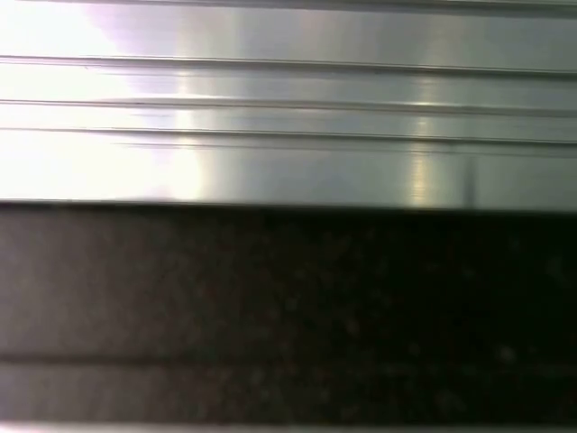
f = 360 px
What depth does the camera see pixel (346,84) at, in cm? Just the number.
18
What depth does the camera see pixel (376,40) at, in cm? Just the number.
18
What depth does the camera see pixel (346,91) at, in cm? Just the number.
18
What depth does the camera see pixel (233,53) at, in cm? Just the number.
18
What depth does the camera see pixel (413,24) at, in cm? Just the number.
18
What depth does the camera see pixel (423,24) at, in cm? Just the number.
18
